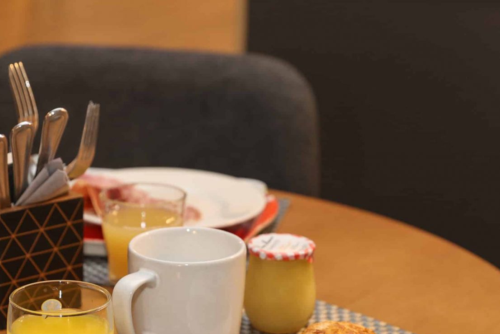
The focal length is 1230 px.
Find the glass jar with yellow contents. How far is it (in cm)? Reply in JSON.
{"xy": [280, 283], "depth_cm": 99.3}
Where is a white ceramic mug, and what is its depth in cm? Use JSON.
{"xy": [182, 296], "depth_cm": 90.1}
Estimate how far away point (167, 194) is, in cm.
113.5
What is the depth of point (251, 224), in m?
1.198
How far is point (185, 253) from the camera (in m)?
0.979
